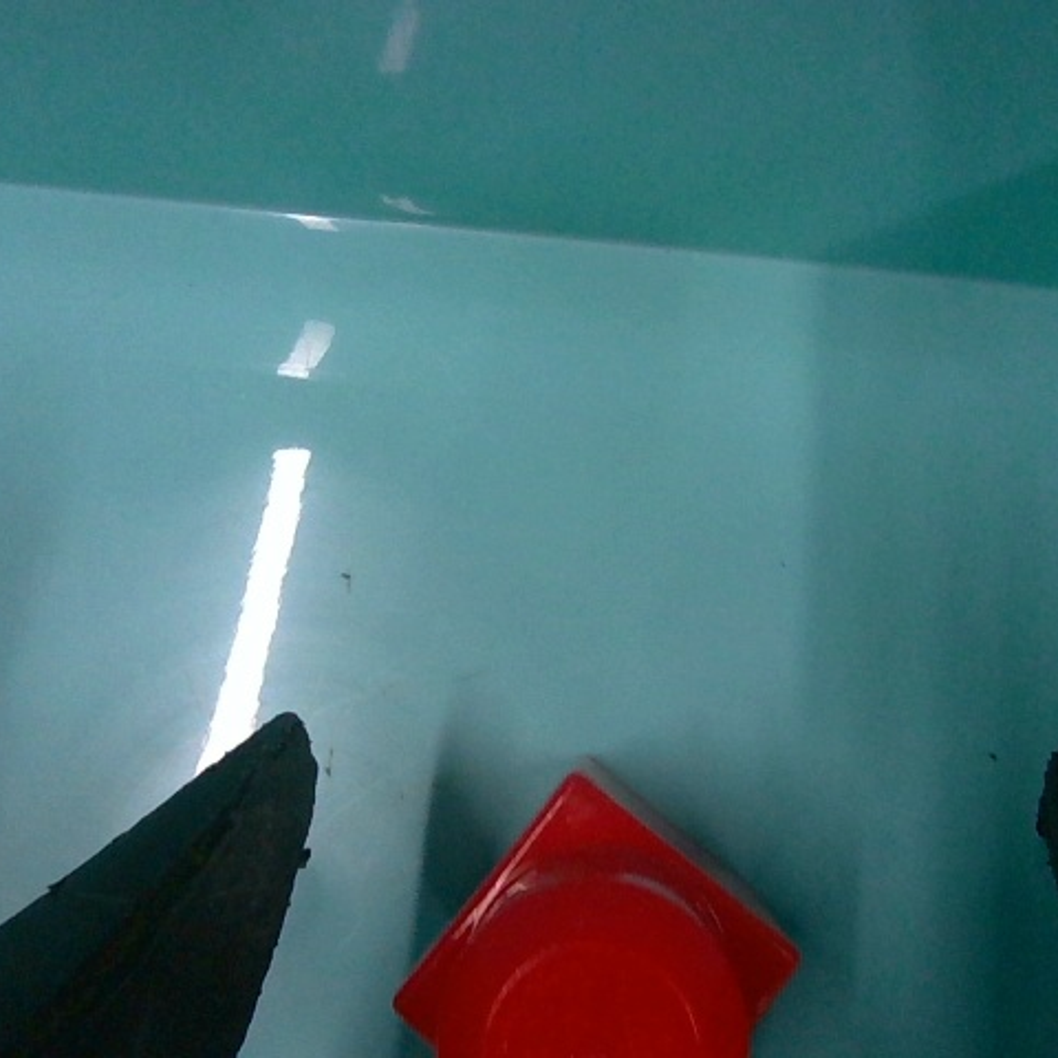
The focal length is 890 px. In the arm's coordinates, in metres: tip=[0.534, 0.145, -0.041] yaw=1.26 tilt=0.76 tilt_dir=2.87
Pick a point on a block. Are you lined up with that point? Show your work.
Block: at (600, 955)
Going straight down, the gripper lands at: (660, 753)
Offset right in the image ≈ -0.007 m
Offset up in the image ≈ -0.017 m
Image right, in the arm's axes = (cos(yaw), sin(yaw)) = (cos(1.26), sin(1.26)) = (0.306, 0.952)
Image up, in the arm's axes = (-sin(yaw), cos(yaw)) = (-0.952, 0.306)
Move = offset right × image right + offset up × image up = -0.007 × (0.306, 0.952) + (-0.017) × (-0.952, 0.306) = (0.014, -0.012) m
New position = tip + move = (0.534, 0.145) + (0.014, -0.012) = (0.548, 0.133) m
Distance to move = √(0.014² + (-0.012)²) = 0.018 m
Lined up (within 0.02 m)? 0.018 < 0.02, so yes
